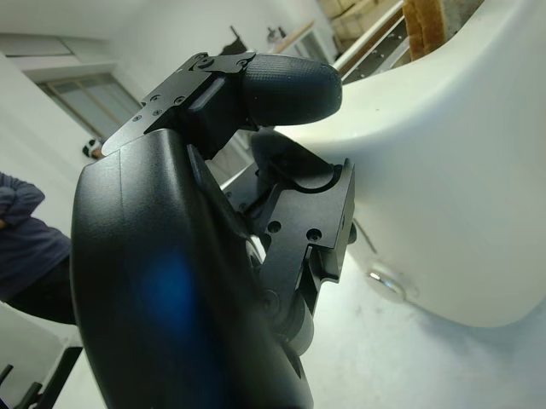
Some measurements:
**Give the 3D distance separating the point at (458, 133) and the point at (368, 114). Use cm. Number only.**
2.7

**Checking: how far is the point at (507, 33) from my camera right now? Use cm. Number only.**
7.1

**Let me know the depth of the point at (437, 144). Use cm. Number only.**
8.0

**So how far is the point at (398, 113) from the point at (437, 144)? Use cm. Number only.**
1.6

